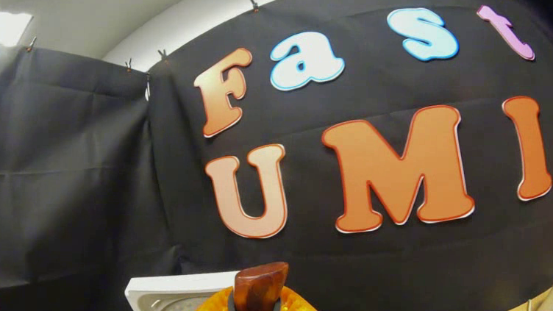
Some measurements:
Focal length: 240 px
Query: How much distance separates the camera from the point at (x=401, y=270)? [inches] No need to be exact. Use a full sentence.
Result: From the viewpoint of this photo, the point at (x=401, y=270) is 19 inches away.
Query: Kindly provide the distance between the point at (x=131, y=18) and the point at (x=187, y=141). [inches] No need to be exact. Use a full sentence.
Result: From the point at (x=131, y=18) to the point at (x=187, y=141) it is 76 inches.
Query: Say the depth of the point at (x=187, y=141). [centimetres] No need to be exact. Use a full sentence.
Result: The camera sees the point at (x=187, y=141) at a depth of 90 centimetres.
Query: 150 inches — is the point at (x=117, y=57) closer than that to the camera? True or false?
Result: True
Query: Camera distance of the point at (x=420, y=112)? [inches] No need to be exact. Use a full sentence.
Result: The distance between the lens and the point at (x=420, y=112) is 21 inches.
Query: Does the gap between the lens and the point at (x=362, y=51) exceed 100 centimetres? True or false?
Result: False
